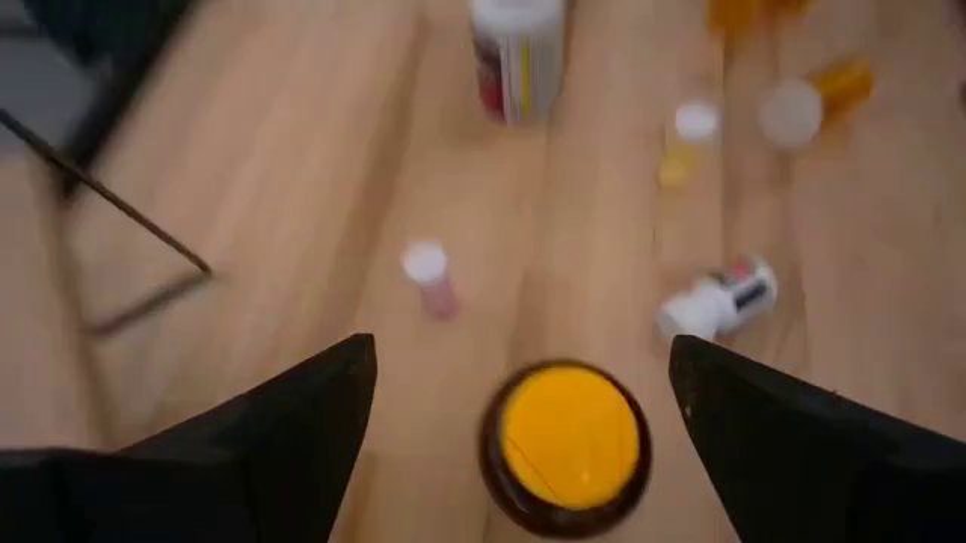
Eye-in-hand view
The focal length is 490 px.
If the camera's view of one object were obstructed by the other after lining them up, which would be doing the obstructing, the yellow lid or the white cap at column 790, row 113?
The yellow lid
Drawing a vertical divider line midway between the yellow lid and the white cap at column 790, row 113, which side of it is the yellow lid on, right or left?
Left
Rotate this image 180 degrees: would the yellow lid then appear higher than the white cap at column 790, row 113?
Yes
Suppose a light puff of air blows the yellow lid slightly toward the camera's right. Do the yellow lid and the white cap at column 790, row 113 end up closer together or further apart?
Closer together
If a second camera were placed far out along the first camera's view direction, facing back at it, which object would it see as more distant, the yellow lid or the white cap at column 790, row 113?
The yellow lid
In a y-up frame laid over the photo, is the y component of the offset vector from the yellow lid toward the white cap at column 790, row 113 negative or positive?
Positive
